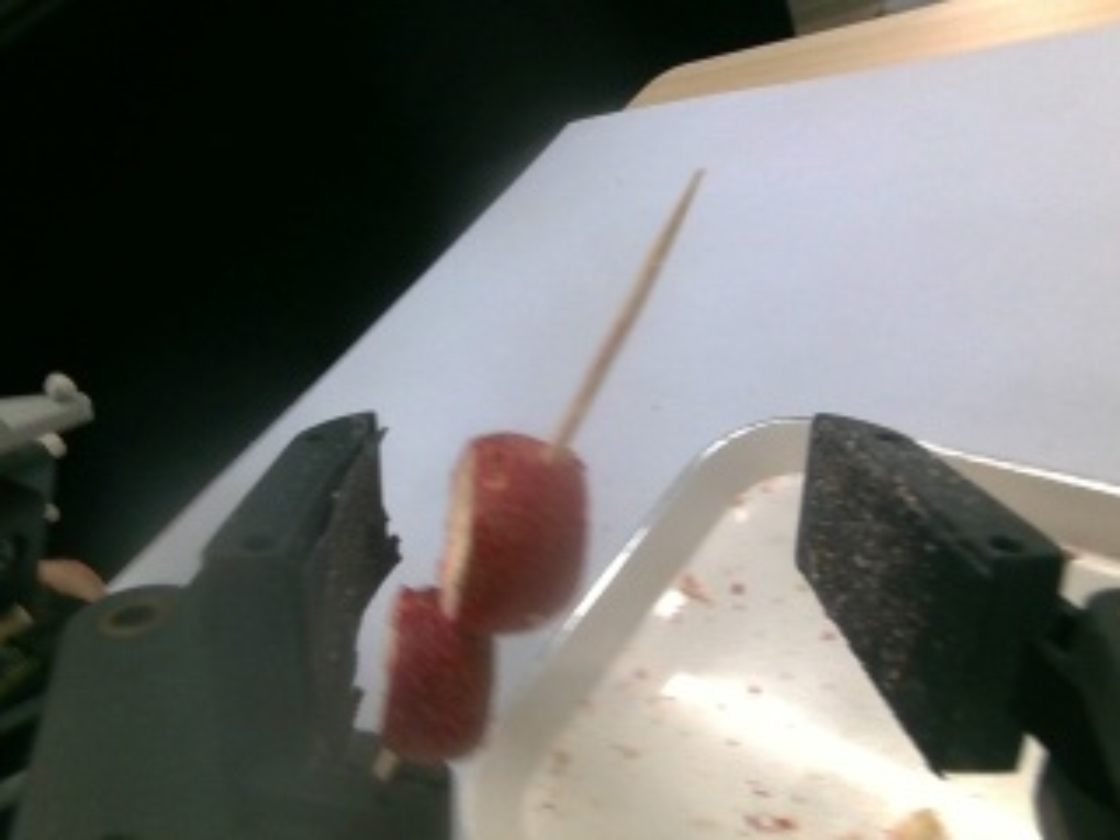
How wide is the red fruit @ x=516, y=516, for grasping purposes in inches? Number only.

0.8

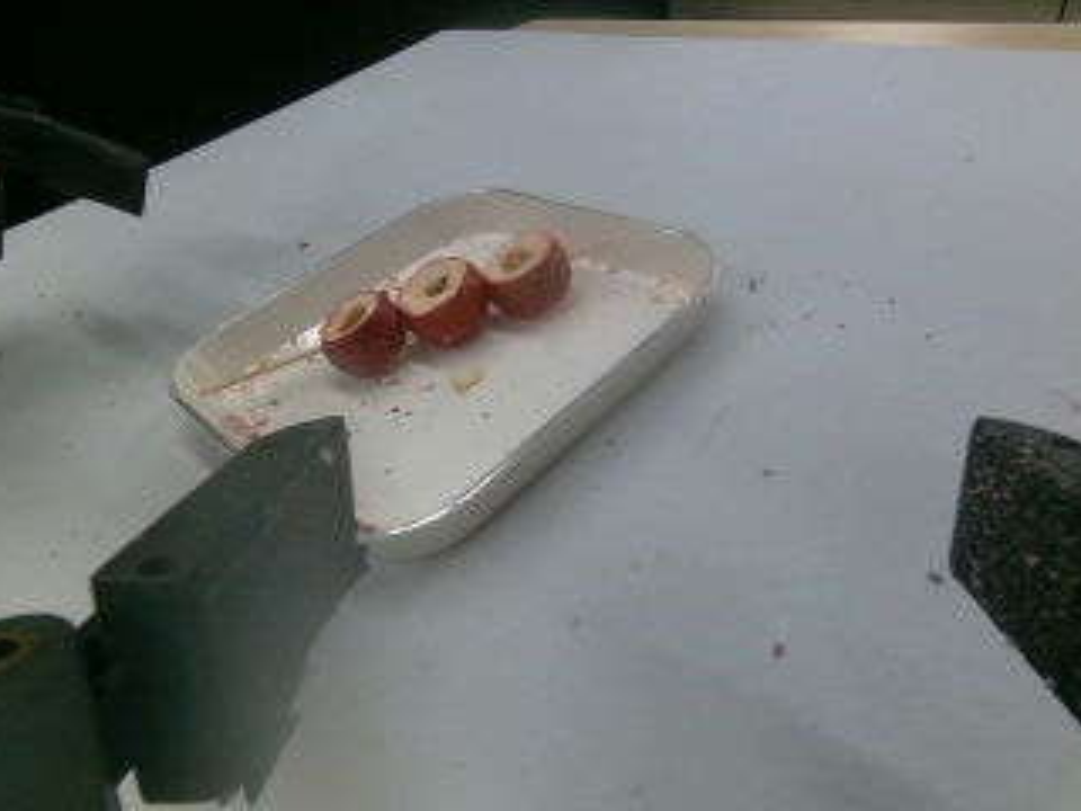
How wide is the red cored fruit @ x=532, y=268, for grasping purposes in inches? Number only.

1.1

